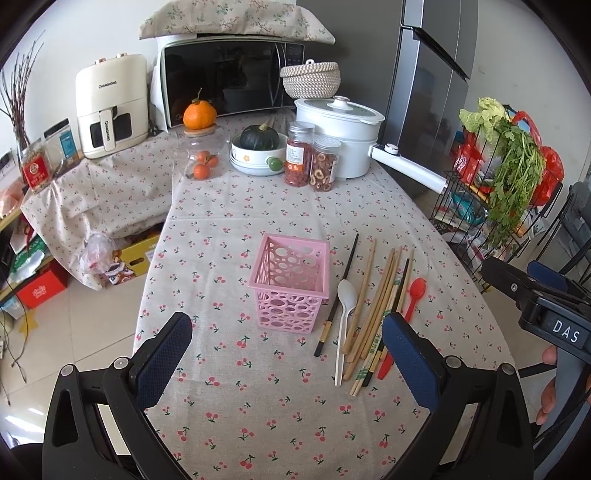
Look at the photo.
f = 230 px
Input: How far is the microwave at (229, 79) from me, looking through this camera (cm)?
Output: 50.7 centimetres
Input: What's the range from the camera to the white spoon at (345, 308) (cm)?
Output: 30.2 centimetres
Input: From where this photo was taken, how far away is point (430, 328) (cm)?
Output: 28.3 centimetres
Input: Depth of the red spoon at (418, 288) from the viewer (cm)?
Output: 32.8 centimetres
Input: How much more distant than point (168, 422) is point (395, 120) (cm)?
Output: 43.6 centimetres
Input: depth of point (265, 141)
(in cm)
Output: 50.7 centimetres
Input: In this picture, how far from the camera is point (334, 75) (cm)?
Output: 48.1 centimetres
Input: Tell me the distance from the viewpoint to point (109, 317). (in cm)
Output: 55.2 centimetres
